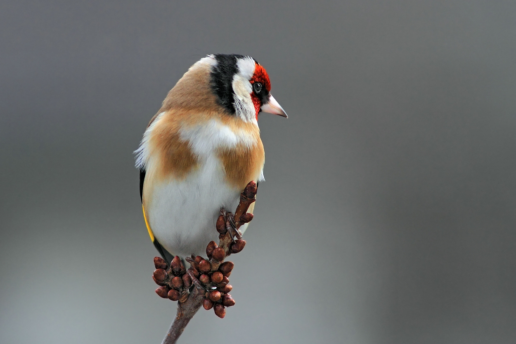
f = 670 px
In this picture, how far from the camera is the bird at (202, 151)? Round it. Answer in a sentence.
The bird at (202, 151) is at a depth of 27 centimetres.
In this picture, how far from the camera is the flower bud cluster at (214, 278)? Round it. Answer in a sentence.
The flower bud cluster at (214, 278) is at a depth of 25 centimetres.
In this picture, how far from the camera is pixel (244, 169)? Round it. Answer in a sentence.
Pixel (244, 169) is at a depth of 27 centimetres.
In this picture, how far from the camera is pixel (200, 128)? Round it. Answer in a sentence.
Pixel (200, 128) is at a depth of 27 centimetres.
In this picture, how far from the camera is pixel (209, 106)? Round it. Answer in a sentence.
Pixel (209, 106) is at a depth of 28 centimetres.
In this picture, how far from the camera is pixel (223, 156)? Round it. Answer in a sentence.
Pixel (223, 156) is at a depth of 27 centimetres.
